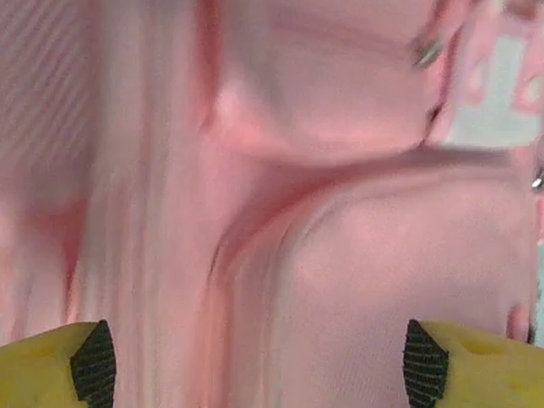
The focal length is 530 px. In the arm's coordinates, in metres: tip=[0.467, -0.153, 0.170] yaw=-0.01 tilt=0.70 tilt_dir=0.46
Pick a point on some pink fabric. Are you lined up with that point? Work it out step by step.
Pink fabric: pixel (356, 273)
Where the gripper would land if lowered vertically: (130, 260)
Offset right in the picture ≈ 0.088 m
Offset up in the picture ≈ -0.026 m
Picture right, in the arm's axes = (cos(yaw), sin(yaw)) = (cos(-0.01), sin(-0.01)) = (1.000, -0.010)
Picture up, in the arm's axes = (-sin(yaw), cos(yaw)) = (0.010, 1.000)
Move = offset right × picture right + offset up × picture up = 0.088 × (1.000, -0.010) + (-0.026) × (0.010, 1.000) = (0.088, -0.027) m
New position = tip + move = (0.467, -0.153) + (0.088, -0.027) = (0.555, -0.180) m
Length of the move = √(0.088² + (-0.027)²) = 0.092 m
Lined up (within 0.02 m)? 0.092 ≥ 0.02, so no
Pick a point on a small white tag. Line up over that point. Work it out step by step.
Small white tag: pixel (491, 83)
Where the gripper would land if lowered vertically: (130, 260)
Offset right in the picture ≈ 0.184 m
Offset up in the picture ≈ 0.040 m
Picture right, in the arm's axes = (cos(yaw), sin(yaw)) = (cos(-0.01), sin(-0.01)) = (1.000, -0.010)
Picture up, in the arm's axes = (-sin(yaw), cos(yaw)) = (0.010, 1.000)
Move = offset right × picture right + offset up × picture up = 0.184 × (1.000, -0.010) + 0.040 × (0.010, 1.000) = (0.184, 0.038) m
New position = tip + move = (0.467, -0.153) + (0.184, 0.038) = (0.651, -0.115) m
Length of the move = √(0.184² + 0.038²) = 0.188 m
Lined up before the move (within 0.02 m)? 0.188 ≥ 0.02, so no
